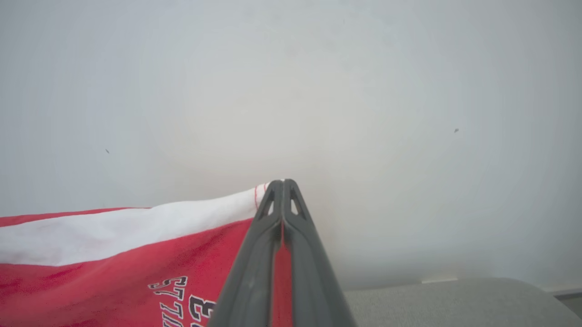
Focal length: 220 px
measured depth of the pale wall seen at (318, 91): 0.325 meters
the spot at pixel (107, 40) depth: 0.316 meters
viewer distance to the spot at pixel (300, 93): 0.328 meters
the spot at pixel (80, 24) camera range: 0.317 meters
the spot at pixel (101, 154) rearward offset from the spot at pixel (258, 75): 0.073 meters
dist the pale wall seen at (318, 91) to the spot at pixel (258, 75): 0.089 meters
depth reading for the spot at pixel (290, 108): 0.338 meters
the spot at pixel (80, 24) distance from the spot at pixel (464, 75): 0.571 meters
